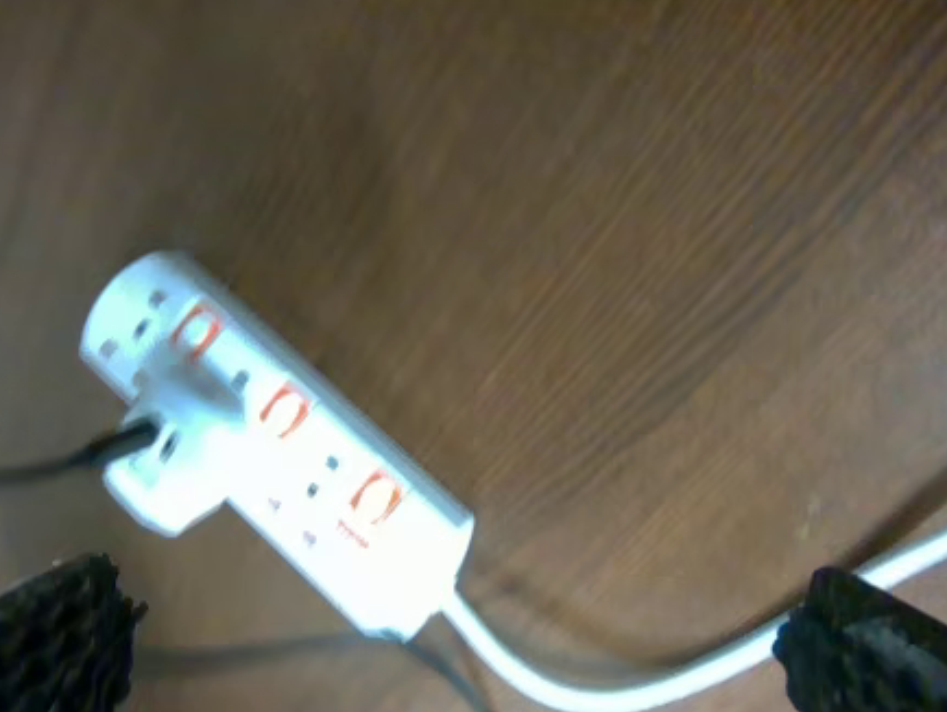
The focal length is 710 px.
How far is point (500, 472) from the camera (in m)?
0.296
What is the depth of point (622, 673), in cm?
29.4
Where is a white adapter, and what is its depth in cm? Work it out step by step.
Position in the image: (271, 448)
Edges: (88, 320), (424, 621)
Apparent size = √((424 − 88)² + (621 − 320)²) = 451 px
Actual size ≈ 20.8 cm
Distance = focal length × actual size / apparent size = 710 × 20.8 / 451 = 32.7 cm
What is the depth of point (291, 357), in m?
0.316
